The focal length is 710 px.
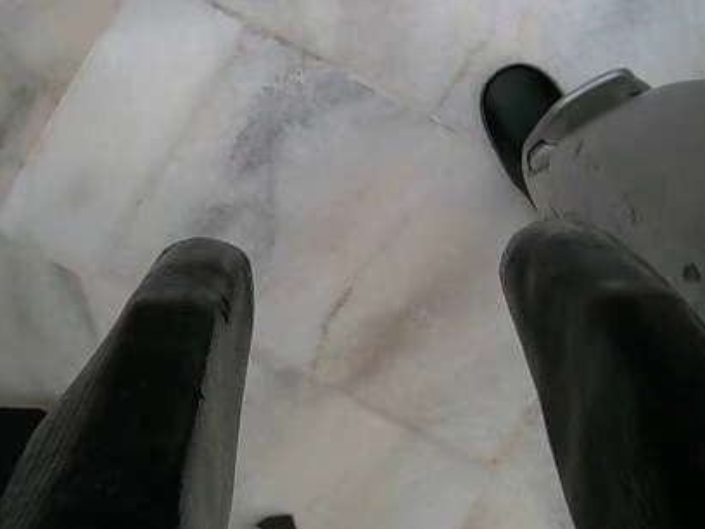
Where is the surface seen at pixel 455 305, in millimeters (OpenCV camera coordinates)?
(93, 36, 647)

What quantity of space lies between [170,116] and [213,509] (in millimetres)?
624

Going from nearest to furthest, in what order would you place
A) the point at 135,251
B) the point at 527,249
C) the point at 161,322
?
the point at 161,322
the point at 527,249
the point at 135,251

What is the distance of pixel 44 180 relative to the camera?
0.693 metres

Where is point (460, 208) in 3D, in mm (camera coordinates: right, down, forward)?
(96, -50, 626)

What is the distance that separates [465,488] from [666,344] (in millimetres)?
654

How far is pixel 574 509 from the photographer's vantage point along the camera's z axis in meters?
0.085

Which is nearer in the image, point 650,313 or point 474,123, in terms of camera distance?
point 650,313

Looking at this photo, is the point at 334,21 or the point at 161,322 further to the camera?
the point at 334,21

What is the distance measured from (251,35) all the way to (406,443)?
40.8 centimetres

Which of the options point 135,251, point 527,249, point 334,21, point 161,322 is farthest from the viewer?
point 135,251

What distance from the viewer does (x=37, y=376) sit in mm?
753

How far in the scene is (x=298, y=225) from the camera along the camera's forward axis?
65.6 cm

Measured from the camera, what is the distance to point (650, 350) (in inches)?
2.69

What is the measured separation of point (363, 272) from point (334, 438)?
0.559ft

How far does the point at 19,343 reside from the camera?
29.40 inches

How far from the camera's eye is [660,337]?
0.227 feet

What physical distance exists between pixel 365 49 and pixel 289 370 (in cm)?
31.2

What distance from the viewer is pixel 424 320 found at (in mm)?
655

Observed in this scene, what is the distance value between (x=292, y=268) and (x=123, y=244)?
17.4 cm

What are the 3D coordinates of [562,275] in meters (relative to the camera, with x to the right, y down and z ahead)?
(0.025, 0.001, 0.086)

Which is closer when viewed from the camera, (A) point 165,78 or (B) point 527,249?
(B) point 527,249

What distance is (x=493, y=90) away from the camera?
59.0cm
